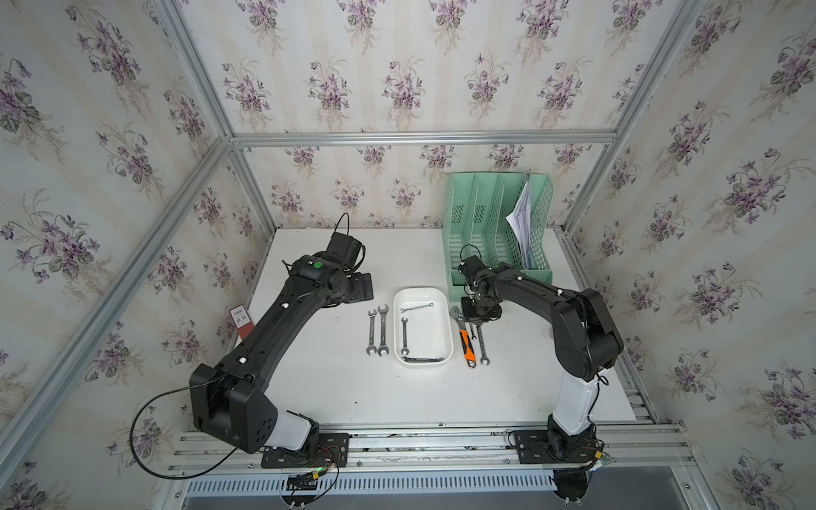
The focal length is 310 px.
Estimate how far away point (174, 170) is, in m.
0.724
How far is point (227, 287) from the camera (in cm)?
98.0
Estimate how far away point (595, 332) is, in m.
0.528
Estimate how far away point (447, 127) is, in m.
0.980
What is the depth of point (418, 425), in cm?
80.4
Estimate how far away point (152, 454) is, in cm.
68.7
